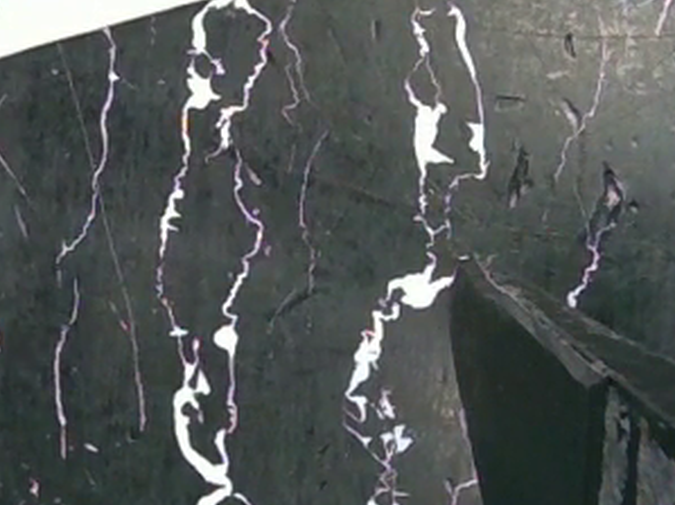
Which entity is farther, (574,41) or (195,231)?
(195,231)

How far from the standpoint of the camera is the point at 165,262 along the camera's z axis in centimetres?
27.8

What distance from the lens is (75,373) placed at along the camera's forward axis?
29.1 centimetres

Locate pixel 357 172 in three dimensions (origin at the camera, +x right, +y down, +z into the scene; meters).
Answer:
(0.004, -0.021, 0.257)

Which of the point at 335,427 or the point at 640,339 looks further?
the point at 335,427

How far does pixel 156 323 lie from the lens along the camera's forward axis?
0.281m

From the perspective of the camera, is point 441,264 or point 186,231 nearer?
point 441,264

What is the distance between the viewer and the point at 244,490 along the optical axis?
0.276 m

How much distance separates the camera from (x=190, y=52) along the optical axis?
0.883ft

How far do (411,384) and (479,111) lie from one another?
71 millimetres

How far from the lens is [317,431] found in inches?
10.53

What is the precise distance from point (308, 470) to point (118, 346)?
6.6 cm

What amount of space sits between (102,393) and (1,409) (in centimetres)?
3.9

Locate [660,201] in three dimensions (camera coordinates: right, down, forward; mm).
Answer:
(73, -12, 235)

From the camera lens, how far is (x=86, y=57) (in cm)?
28.0

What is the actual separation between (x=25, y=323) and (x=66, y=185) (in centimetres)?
4.5

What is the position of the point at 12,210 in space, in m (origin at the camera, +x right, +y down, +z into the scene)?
(-0.101, -0.013, 0.293)

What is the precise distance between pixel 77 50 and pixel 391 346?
0.410 feet

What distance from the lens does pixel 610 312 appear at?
0.241 metres

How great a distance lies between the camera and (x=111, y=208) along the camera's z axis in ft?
0.925

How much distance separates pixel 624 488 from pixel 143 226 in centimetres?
20.5
